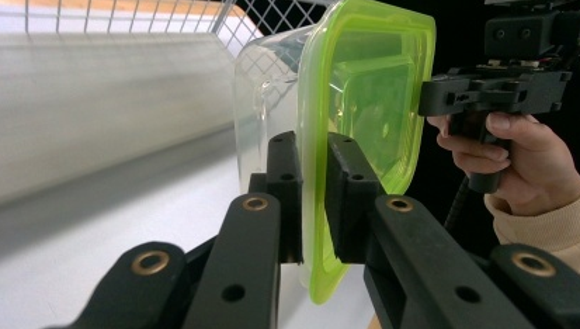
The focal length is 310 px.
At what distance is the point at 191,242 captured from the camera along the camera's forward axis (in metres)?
0.291

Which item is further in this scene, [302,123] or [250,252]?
[302,123]

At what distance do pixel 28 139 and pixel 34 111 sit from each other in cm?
3.0

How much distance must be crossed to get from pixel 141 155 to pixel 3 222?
0.380 feet

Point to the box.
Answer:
[357, 138]

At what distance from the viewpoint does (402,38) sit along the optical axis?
18.9 cm

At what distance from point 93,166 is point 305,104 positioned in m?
0.245

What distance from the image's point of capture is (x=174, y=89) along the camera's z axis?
37.2cm

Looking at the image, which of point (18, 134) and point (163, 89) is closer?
point (18, 134)

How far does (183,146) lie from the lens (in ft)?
1.125

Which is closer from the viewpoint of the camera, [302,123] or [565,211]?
[302,123]

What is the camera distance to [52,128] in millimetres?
260

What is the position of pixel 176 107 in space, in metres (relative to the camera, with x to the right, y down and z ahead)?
(-0.134, -0.067, 0.358)

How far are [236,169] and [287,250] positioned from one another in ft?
0.972

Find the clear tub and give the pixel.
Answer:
[273, 103]

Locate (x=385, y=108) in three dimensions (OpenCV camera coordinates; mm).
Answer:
(63, -36, 200)

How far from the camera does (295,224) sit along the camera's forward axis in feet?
0.277

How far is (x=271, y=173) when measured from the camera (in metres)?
0.086

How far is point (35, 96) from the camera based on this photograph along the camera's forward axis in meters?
0.265
